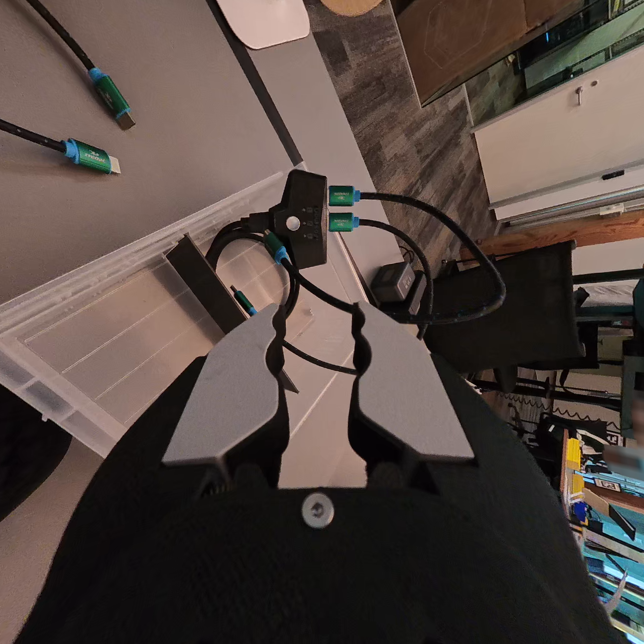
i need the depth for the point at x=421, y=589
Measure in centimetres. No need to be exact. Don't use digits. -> Four centimetres.
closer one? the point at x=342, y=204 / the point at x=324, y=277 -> The point at x=342, y=204.
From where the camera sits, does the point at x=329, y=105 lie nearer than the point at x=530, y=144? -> Yep.
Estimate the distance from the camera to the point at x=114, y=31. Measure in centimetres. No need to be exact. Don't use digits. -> Twenty-five centimetres.
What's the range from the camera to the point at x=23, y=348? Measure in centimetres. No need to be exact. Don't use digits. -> Twenty-one centimetres.
